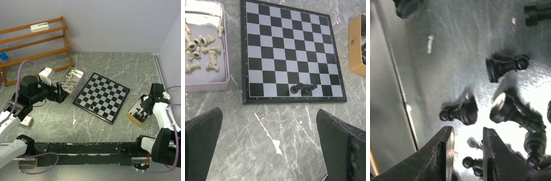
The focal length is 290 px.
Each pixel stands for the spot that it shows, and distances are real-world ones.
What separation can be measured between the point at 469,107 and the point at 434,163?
0.294ft

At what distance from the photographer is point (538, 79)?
0.17 meters

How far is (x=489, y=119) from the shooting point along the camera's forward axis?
190mm

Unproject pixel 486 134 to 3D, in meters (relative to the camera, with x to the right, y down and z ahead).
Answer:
(0.012, 0.021, 0.136)

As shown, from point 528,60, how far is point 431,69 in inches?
2.44

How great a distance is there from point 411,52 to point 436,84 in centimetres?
2.6

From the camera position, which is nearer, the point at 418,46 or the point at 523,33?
the point at 523,33

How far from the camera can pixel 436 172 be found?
10.2 cm

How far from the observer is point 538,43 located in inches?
6.40

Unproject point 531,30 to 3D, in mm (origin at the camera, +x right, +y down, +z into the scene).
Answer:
(40, -33, 161)

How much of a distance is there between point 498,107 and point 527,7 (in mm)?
62

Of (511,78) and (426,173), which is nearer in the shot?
(426,173)

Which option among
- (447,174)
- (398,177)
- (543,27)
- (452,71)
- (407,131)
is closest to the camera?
(398,177)

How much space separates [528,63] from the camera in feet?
0.55

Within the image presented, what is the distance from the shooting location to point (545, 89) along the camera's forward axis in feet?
0.56

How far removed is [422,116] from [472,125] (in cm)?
3.7

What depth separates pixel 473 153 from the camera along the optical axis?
0.20 m

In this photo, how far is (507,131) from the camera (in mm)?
190

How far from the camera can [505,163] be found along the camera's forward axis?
93 mm

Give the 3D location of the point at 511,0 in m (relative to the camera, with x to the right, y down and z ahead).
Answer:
(0.028, -0.049, 0.159)

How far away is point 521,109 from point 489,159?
85mm

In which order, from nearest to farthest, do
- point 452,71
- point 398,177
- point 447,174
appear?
point 398,177 < point 447,174 < point 452,71
